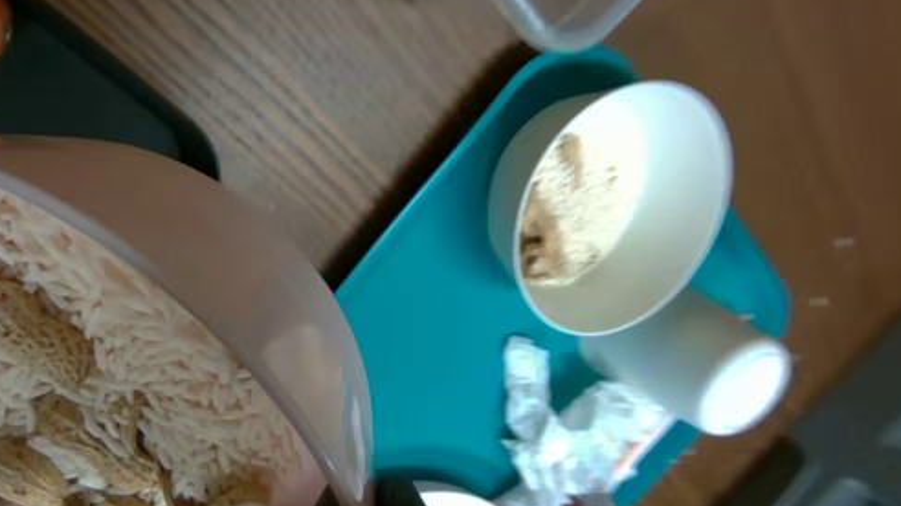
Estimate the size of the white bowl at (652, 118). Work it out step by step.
Real size ≈ 11.7 cm
Edge pixels: (507, 266), (727, 134)
Size in the image = √((727 - 507)² + (266 - 134)²) = 257 px
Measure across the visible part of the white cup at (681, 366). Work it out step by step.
Real size ≈ 6.0 cm
Edge pixels: (660, 404), (717, 305)
Size in the image = √((717 - 660)² + (404 - 305)²) = 114 px
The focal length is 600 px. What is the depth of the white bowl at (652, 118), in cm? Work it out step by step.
Distance from the camera = focal length · real size / size in the image = 600 · 11.7 / 257 = 27.3 cm
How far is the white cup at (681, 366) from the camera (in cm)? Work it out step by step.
Distance from the camera = focal length · real size / size in the image = 600 · 6.0 / 114 = 31.6 cm
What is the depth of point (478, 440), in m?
0.364
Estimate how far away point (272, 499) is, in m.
0.129
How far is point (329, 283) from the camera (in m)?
0.286
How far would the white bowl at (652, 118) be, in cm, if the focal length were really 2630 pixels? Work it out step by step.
Distance from the camera = focal length · real size / size in the image = 2630 · 11.7 / 257 = 119.7 cm
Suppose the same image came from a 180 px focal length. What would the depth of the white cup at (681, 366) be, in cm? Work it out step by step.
Distance from the camera = focal length · real size / size in the image = 180 · 6.0 / 114 = 9.5 cm
